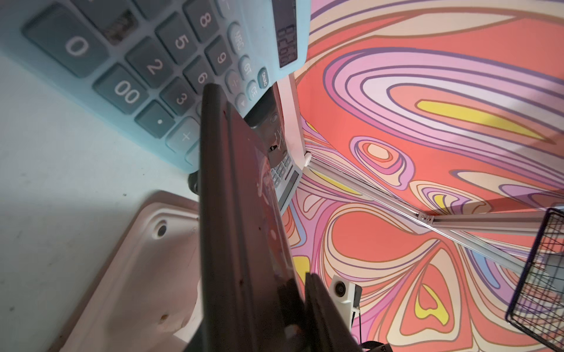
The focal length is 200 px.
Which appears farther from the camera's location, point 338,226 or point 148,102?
point 338,226

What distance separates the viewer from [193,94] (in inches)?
4.74

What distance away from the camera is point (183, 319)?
0.666 feet

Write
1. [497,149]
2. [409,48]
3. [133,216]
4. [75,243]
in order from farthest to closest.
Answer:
[497,149] → [409,48] → [133,216] → [75,243]

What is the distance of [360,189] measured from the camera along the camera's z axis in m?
0.698

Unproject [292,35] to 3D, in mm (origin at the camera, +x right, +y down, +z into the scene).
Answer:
(7, -102, 156)

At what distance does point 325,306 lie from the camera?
0.235 ft

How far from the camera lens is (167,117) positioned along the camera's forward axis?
4.40 inches

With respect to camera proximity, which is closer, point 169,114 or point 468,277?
point 169,114

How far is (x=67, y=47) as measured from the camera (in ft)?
0.226

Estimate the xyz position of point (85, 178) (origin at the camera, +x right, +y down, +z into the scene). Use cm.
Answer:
(-10.4, 0.3, 10.3)

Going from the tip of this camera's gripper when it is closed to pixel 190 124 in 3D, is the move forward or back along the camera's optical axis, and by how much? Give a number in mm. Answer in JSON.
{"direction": "forward", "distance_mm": 32}

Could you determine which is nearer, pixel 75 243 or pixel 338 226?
pixel 75 243

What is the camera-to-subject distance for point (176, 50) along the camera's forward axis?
98 millimetres

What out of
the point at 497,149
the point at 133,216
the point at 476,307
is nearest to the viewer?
the point at 133,216

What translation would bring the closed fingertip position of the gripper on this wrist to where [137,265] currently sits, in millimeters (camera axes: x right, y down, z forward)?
(-104, 12, 46)

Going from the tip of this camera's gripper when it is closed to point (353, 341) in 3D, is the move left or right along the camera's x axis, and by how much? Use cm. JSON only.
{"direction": "right", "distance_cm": 2.1}

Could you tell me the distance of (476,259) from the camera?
612mm

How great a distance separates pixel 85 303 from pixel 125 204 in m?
0.071

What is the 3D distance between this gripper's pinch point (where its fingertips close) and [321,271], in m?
0.641

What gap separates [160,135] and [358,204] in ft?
2.251

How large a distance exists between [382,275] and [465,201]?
319 mm

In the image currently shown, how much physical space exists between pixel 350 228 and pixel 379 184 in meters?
0.174

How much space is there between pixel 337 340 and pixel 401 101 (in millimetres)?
306

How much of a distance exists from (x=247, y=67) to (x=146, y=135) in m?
0.079

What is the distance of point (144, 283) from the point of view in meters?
0.148

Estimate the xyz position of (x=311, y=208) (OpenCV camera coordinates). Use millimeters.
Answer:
(102, 121, 719)
